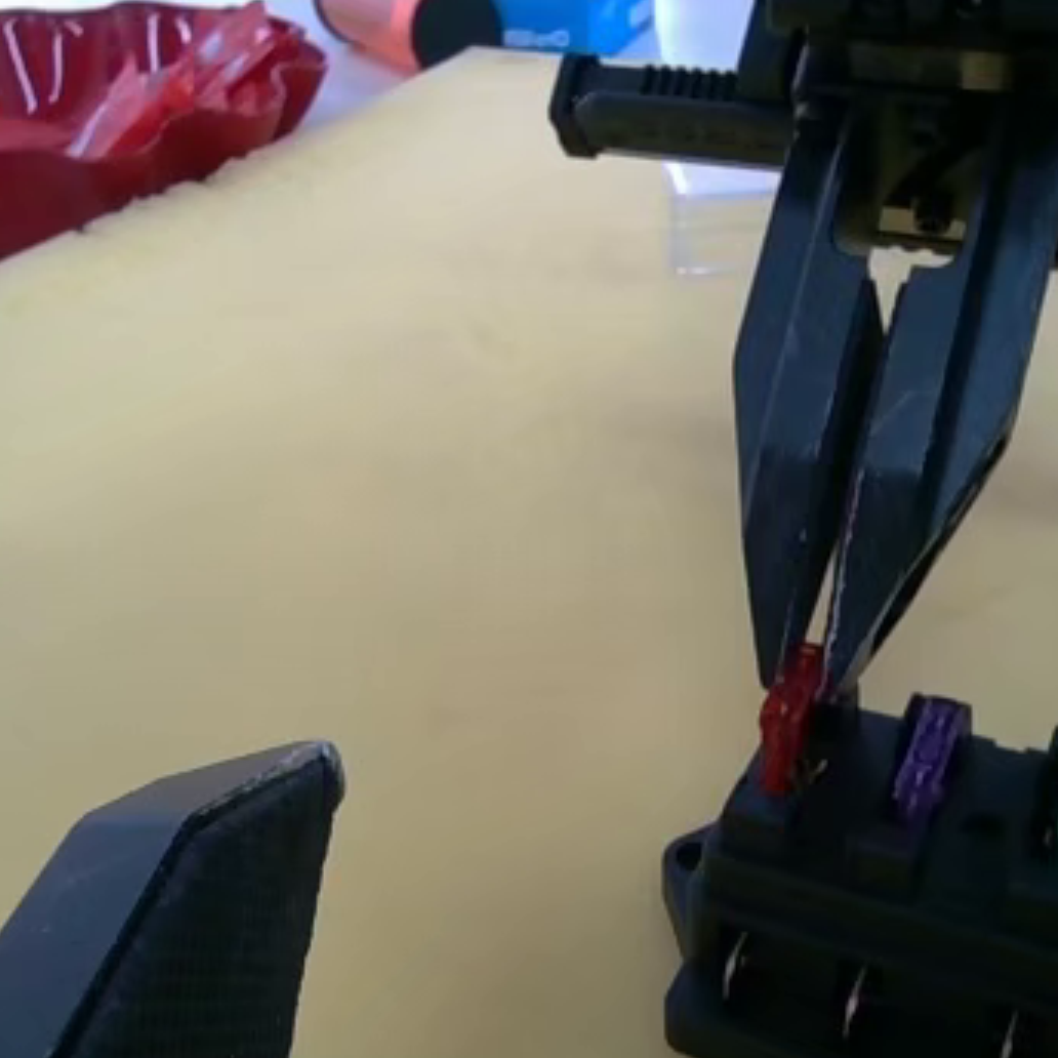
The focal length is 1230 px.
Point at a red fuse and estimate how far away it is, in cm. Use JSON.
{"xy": [798, 687], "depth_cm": 15.5}
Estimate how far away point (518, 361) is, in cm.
31.9
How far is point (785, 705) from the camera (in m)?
0.155
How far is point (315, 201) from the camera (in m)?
0.437
